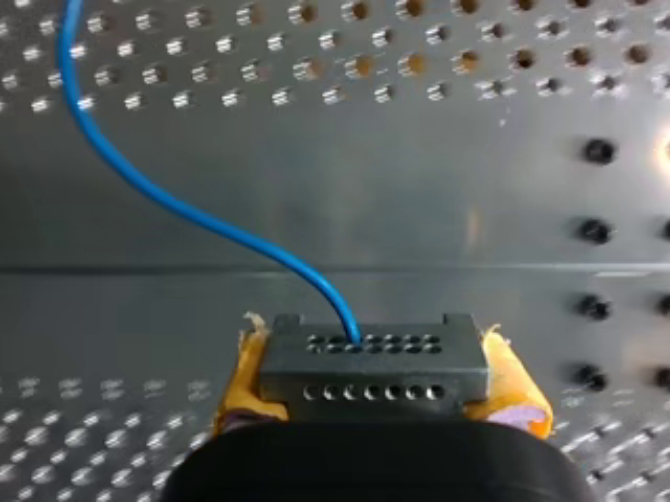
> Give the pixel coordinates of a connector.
<373, 375>
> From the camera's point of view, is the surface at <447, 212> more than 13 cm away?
Yes
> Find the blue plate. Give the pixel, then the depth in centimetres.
Not in view
